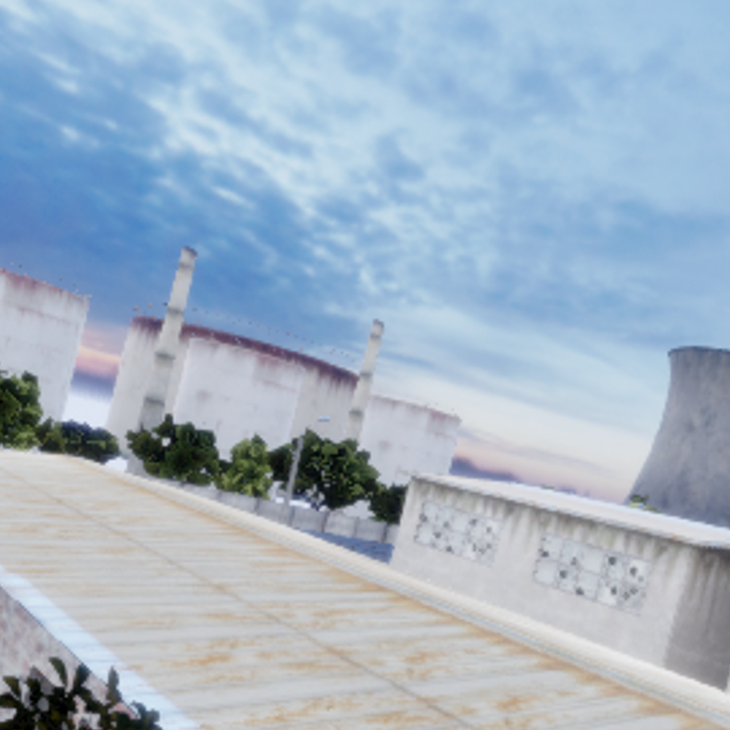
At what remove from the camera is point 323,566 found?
16.7m

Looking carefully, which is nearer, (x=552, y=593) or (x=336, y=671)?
(x=336, y=671)

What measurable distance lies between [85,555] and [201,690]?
679 cm

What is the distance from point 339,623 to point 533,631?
15.6ft

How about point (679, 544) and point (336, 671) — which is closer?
point (336, 671)

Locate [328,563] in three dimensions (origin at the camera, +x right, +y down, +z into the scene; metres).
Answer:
(-0.70, 4.09, 17.02)

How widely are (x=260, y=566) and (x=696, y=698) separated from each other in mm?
8113

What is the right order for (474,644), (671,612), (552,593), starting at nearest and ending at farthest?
(474,644), (671,612), (552,593)

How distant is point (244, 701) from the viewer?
28.4 ft

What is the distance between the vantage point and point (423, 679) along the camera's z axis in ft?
32.9

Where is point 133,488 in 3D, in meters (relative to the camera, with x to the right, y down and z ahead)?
(-6.31, 3.70, 24.83)

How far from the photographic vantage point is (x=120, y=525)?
18.4 metres

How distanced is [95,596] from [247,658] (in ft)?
10.4

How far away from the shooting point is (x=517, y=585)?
3435 cm

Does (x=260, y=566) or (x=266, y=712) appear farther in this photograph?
(x=260, y=566)

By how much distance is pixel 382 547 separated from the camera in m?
68.2

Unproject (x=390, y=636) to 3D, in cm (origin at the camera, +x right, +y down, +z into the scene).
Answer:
(37, 396, 1193)

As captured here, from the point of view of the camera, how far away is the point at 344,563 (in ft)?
57.6

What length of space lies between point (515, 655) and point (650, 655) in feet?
63.9

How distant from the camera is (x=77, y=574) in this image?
532 inches

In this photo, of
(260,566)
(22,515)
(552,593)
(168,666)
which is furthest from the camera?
(552,593)

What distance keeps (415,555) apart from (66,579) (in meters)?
28.5

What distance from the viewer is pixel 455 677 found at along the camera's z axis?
10.3 meters
